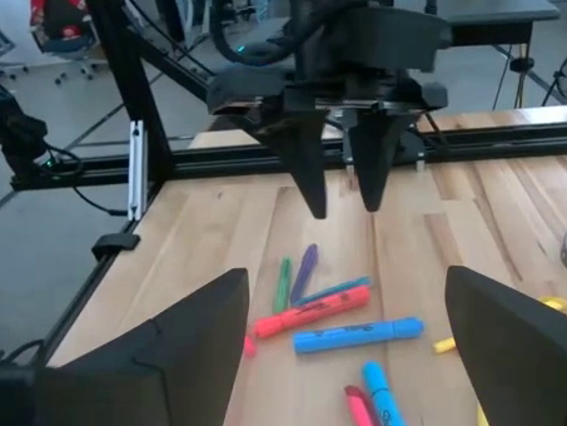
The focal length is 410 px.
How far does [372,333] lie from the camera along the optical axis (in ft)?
1.198

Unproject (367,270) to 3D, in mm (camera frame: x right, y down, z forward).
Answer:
(95, 64, 449)

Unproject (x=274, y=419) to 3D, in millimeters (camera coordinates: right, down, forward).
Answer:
(-6, 167, 328)

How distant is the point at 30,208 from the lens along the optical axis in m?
2.458

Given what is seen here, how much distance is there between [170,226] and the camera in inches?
22.89

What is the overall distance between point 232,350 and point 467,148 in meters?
0.613

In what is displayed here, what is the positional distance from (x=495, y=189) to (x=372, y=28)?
397mm

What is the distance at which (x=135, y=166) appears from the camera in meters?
0.626

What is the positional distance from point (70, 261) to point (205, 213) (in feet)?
5.445

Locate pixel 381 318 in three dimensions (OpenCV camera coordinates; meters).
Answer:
(0.097, 0.104, 0.391)

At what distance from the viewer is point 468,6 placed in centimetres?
83.7

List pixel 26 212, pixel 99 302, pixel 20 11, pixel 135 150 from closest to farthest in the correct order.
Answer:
pixel 99 302 → pixel 135 150 → pixel 26 212 → pixel 20 11

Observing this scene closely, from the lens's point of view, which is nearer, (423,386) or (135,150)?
(423,386)

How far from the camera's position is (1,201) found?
2557 mm

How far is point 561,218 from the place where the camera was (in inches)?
18.40

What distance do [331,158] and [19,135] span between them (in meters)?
0.502

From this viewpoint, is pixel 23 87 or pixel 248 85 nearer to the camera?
pixel 248 85

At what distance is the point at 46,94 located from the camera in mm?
4349

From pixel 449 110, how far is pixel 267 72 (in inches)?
104.61

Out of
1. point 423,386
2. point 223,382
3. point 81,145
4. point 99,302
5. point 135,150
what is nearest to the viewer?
point 223,382

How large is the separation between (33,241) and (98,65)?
3.308 meters

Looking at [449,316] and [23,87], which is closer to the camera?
[449,316]

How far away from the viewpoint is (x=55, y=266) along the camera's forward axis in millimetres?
1967
